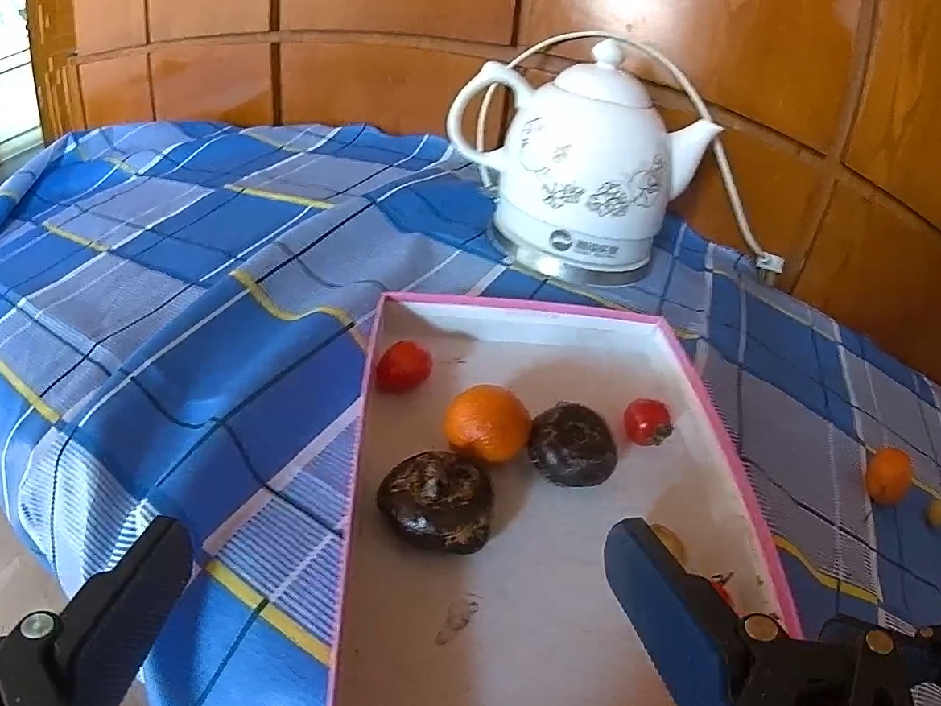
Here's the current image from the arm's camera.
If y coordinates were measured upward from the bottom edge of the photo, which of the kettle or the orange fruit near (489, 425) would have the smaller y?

the orange fruit

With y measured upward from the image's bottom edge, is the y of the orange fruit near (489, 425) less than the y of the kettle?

yes

